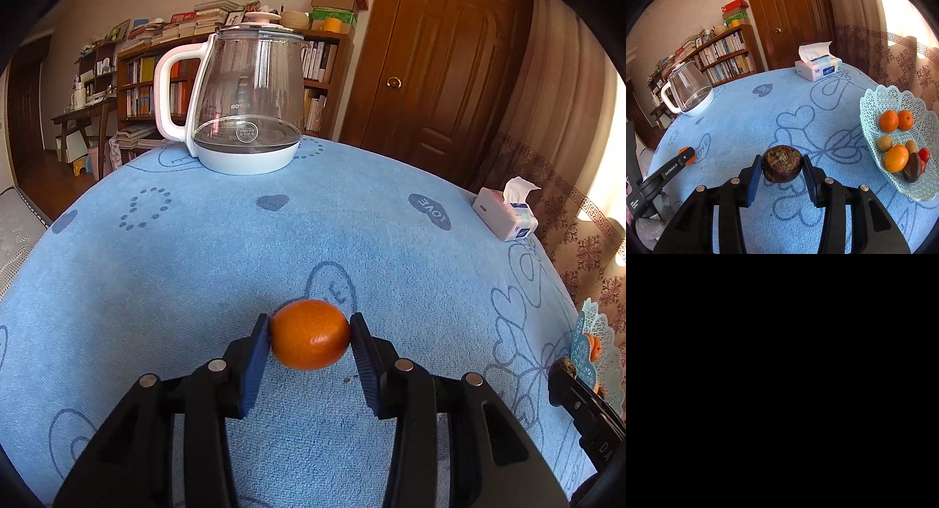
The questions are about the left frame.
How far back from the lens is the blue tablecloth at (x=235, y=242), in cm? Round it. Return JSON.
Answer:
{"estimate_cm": 19}
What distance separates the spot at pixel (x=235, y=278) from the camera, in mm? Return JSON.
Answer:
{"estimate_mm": 166}
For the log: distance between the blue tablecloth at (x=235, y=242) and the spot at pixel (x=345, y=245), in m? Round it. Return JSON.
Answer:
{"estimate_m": 0.09}
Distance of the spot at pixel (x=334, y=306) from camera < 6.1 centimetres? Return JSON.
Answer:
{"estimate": false}
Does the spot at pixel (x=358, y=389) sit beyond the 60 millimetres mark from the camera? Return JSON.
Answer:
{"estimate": true}
